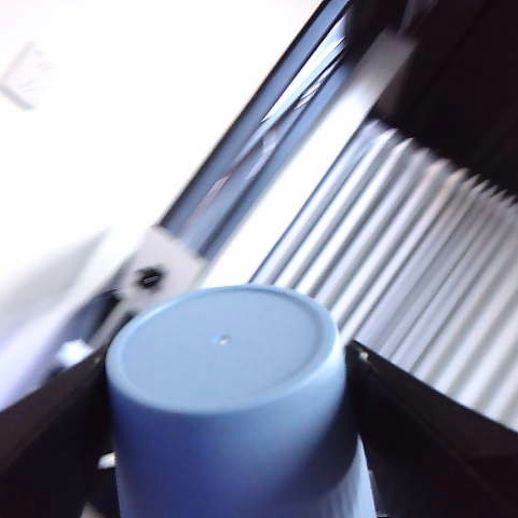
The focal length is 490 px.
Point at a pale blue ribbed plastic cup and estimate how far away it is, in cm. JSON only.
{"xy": [234, 423], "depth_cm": 9.3}
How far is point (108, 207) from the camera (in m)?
1.171
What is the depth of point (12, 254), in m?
1.007
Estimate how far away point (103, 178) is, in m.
1.076
